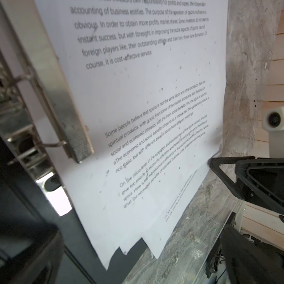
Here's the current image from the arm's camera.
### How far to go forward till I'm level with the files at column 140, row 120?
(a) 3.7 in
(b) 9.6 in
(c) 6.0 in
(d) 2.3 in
(d)

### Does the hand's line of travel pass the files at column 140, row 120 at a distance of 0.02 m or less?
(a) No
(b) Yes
(a)

